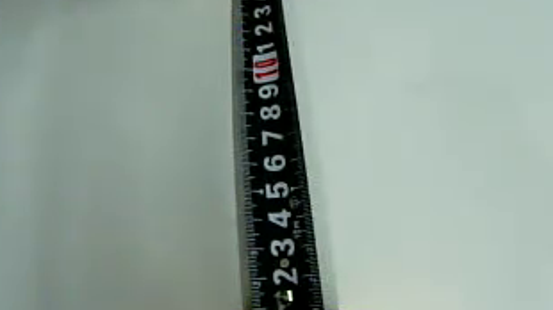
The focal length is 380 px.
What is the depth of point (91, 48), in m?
0.17
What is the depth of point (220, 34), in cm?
17.2
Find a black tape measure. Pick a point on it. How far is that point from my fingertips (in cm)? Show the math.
Where the fingertips would meet: pixel (303, 299), depth ≈ 12.5 cm
Black tape measure: pixel (284, 289), depth ≈ 11.1 cm
Ahead = object depth − fingertip depth = 11.1 − 12.5 = -1.4 cm
Right of the fingertips ≈ -0.6 cm
Down from the fingertips ≈ -1.1 cm
Total distance = √(ahead² + right² + down²) = √((-1.4)² + (-0.6)² + (-1.1)²) = 1.9 cm
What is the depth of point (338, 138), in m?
0.15
